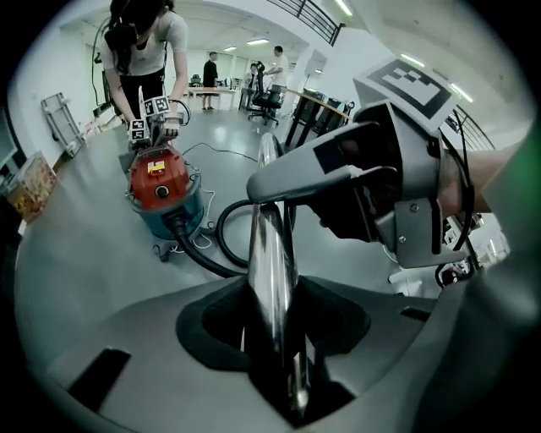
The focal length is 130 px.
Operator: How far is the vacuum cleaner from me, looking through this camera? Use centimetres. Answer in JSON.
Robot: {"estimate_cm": 34}
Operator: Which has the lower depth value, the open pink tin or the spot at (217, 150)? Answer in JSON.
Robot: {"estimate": null}
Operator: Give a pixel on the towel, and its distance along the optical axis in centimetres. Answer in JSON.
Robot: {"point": null, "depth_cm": null}
